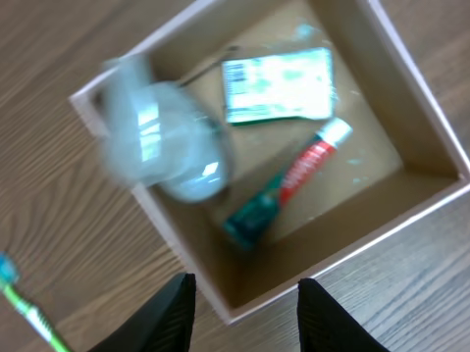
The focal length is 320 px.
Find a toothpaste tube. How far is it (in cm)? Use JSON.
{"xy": [246, 225], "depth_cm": 29.9}
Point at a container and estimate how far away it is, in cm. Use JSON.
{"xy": [398, 171], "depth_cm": 29.1}
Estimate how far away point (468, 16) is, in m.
0.273
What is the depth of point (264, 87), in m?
0.265
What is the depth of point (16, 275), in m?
0.338
